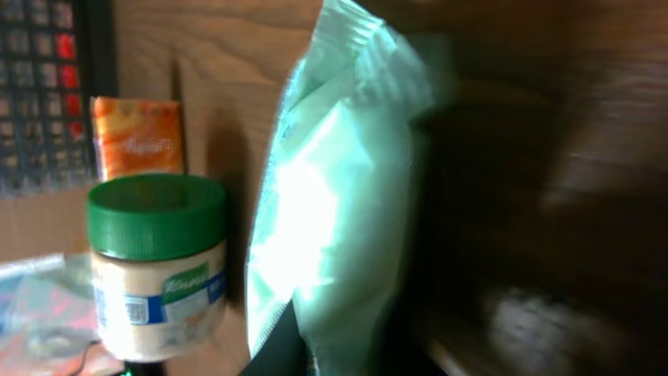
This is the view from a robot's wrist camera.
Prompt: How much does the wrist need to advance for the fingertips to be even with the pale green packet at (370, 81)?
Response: About 0.7 cm.

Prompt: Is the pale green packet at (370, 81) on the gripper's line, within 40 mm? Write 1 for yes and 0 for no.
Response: 0

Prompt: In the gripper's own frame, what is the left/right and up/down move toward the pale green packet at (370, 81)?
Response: 0.9 cm to the right and 6.1 cm up.

